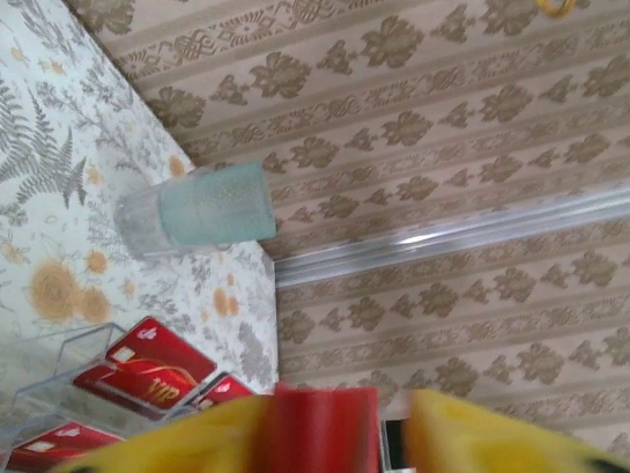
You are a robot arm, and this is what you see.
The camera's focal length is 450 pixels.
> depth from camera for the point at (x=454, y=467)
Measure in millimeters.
67 millimeters
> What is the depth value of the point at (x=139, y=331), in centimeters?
25.9 centimeters
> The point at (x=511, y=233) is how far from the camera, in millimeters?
823 millimeters
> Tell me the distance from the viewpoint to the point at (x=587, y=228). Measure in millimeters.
788 millimeters
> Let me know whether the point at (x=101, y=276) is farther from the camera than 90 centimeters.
no
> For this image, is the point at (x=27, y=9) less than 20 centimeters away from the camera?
no
